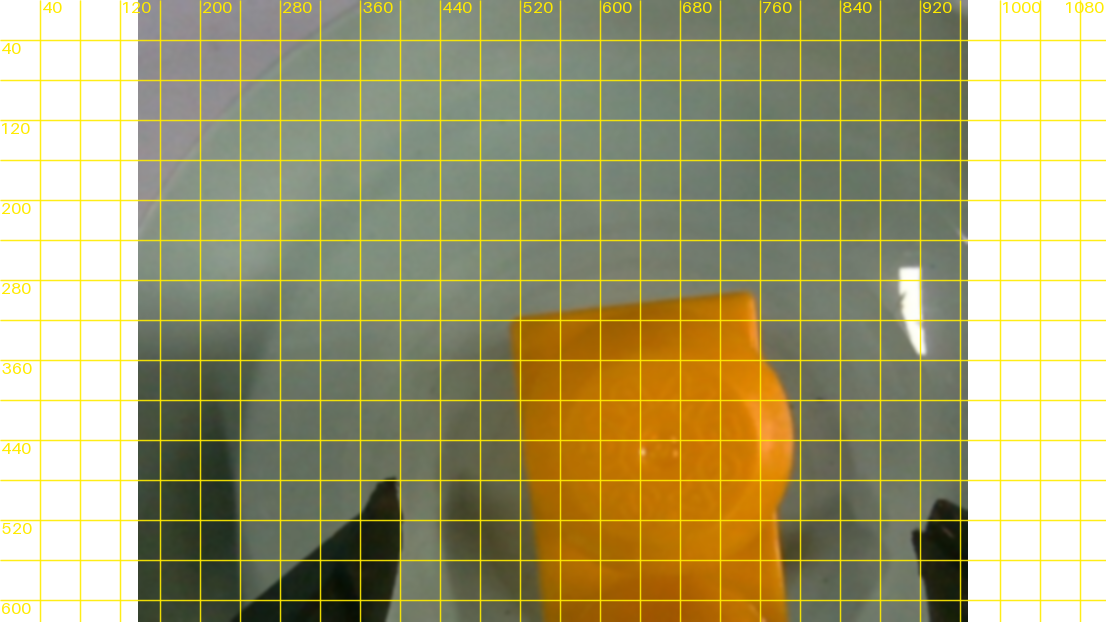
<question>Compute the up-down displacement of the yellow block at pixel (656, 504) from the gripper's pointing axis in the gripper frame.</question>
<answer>2.4 centimeters up</answer>
